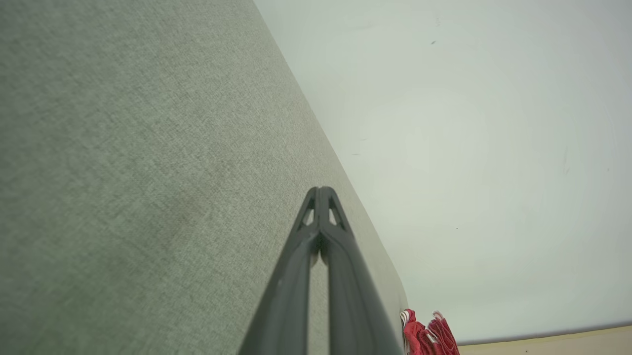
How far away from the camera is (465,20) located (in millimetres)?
416

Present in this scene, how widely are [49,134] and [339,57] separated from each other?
0.476 metres

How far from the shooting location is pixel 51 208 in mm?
81

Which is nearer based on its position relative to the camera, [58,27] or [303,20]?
[58,27]

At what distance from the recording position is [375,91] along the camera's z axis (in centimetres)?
49.8

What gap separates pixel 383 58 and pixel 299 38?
0.556ft

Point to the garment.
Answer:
[424, 335]

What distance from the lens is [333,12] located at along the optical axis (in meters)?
0.436

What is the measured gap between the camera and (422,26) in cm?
43.4

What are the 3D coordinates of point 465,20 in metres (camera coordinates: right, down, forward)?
(0.271, -0.272, 0.416)

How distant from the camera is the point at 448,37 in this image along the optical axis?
0.435 meters

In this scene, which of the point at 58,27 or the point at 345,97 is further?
the point at 345,97

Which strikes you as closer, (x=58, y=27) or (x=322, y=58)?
(x=58, y=27)

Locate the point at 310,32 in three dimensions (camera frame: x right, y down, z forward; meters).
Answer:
(-0.006, -0.269, 0.461)

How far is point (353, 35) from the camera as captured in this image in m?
0.458

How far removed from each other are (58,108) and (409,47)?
50.9 centimetres

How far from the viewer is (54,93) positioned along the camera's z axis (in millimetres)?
88

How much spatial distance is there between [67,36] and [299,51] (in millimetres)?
432
